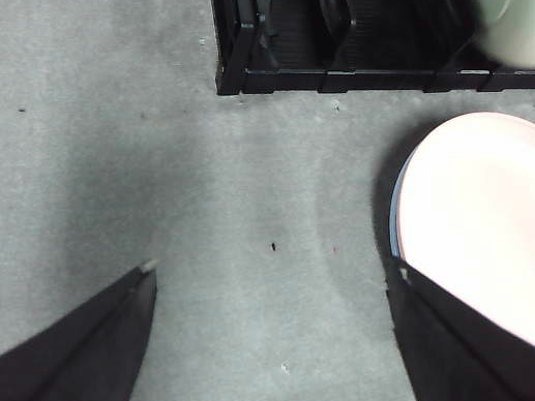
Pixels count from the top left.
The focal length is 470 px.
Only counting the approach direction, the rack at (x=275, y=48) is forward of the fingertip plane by 26 centimetres.
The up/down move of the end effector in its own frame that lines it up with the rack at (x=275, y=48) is 3 centimetres up.
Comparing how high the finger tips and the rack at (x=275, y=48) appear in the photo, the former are lower.
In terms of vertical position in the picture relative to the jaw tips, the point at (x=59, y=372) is further down.
